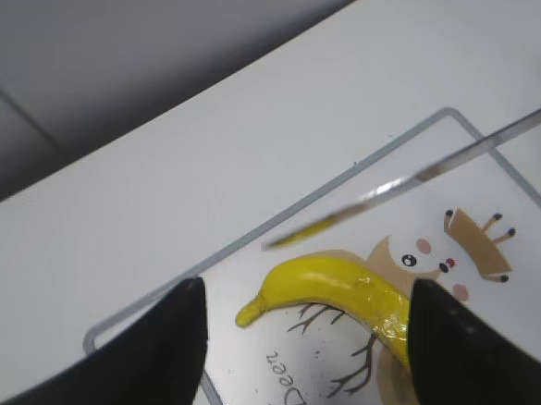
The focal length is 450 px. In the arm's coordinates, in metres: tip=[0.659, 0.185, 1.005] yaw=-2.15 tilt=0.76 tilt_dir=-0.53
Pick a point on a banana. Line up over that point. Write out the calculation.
Banana: at (342, 284)
Spot straight below the gripper: (316, 360)
Error right in the image ≈ 0.019 m
Error up in the image ≈ 0.048 m
Image right, in the arm's axes = (cos(yaw), sin(yaw)) = (cos(-2.15), sin(-2.15)) = (-0.547, -0.837)
Image up, in the arm's axes = (-sin(yaw), cos(yaw)) = (0.837, -0.547)
Move = error right × image right + error up × image up = 0.019 × (-0.547, -0.837) + 0.048 × (0.837, -0.547) = (0.030, -0.042) m
Target = tip + move = (0.659, 0.185) + (0.030, -0.042) = (0.689, 0.143) m
Distance to move = √(0.030² + (-0.042)²) = 0.052 m
Lined up to begin with (within 0.02 m)? 0.052 ≥ 0.02, so no
